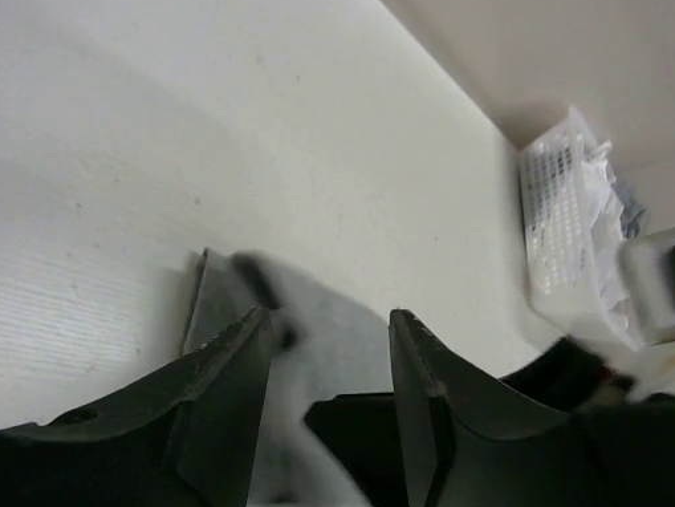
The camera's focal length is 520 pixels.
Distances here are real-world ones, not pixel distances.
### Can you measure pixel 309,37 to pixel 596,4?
Approx. 0.377m

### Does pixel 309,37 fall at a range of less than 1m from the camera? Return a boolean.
True

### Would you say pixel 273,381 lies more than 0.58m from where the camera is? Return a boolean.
False

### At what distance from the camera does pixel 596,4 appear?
Approx. 0.621m

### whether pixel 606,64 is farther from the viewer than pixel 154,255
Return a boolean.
True

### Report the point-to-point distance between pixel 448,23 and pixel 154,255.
Approx. 0.534m

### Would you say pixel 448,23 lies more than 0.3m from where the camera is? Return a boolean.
True

